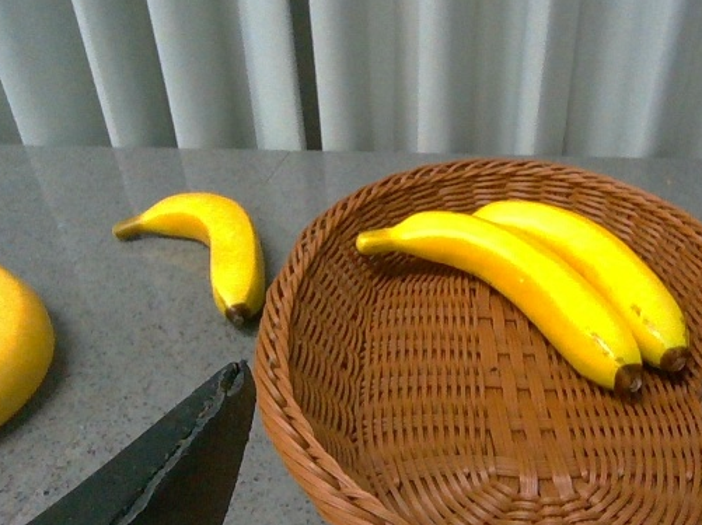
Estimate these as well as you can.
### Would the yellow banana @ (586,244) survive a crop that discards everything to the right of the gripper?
no

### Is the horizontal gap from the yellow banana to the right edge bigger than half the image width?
no

